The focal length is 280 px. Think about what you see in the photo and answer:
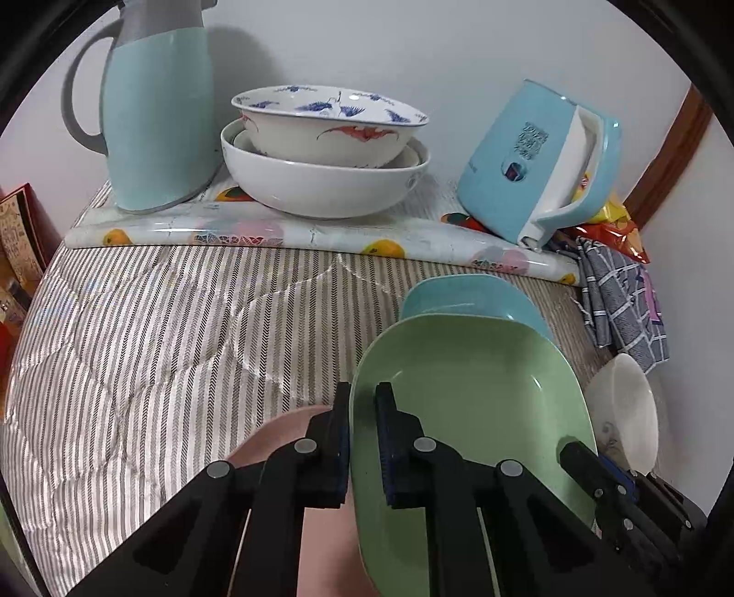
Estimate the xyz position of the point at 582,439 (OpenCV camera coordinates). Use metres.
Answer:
(0.128, 0.070, 0.116)

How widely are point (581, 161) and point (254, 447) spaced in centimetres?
35.4

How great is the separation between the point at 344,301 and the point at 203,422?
13.1cm

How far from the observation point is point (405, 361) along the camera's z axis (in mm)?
138

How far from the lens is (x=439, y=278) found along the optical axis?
205 mm

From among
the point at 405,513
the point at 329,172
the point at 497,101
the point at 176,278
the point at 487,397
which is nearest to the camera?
the point at 405,513

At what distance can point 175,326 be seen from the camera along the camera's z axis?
0.557 feet

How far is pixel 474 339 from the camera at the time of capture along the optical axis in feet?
0.481

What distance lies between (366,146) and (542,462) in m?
0.238

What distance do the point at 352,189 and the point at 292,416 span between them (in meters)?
0.152

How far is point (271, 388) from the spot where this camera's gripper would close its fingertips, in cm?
6.7

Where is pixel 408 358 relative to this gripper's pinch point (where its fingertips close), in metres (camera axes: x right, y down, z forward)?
(0.023, -0.015, 0.008)

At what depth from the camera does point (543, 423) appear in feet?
0.448

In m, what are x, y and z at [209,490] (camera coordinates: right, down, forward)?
(-0.040, 0.045, 0.056)

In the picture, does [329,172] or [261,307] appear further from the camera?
[261,307]

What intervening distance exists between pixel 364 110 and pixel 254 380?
302mm

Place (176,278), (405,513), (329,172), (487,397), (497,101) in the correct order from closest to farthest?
(405,513) < (487,397) < (329,172) < (176,278) < (497,101)

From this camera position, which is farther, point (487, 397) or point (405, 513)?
point (487, 397)

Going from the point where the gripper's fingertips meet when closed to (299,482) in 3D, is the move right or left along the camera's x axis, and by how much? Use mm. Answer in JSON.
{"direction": "left", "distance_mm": 17}

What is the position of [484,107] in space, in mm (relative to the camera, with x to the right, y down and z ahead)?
(170, -295, 283)

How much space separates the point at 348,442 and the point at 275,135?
19.9cm

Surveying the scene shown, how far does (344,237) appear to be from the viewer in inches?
8.74

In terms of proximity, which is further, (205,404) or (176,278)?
(176,278)

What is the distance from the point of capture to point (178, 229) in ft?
0.622

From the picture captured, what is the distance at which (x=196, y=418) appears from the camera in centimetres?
14.4

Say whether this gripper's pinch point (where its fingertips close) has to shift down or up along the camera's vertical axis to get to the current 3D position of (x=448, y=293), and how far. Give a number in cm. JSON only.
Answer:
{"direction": "up", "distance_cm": 5.5}

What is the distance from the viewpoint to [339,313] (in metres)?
0.205
